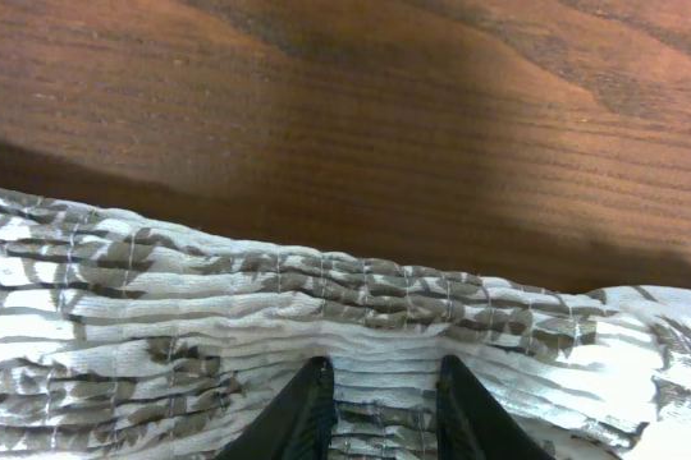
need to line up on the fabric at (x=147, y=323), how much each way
46 millimeters left, 18 millimeters up

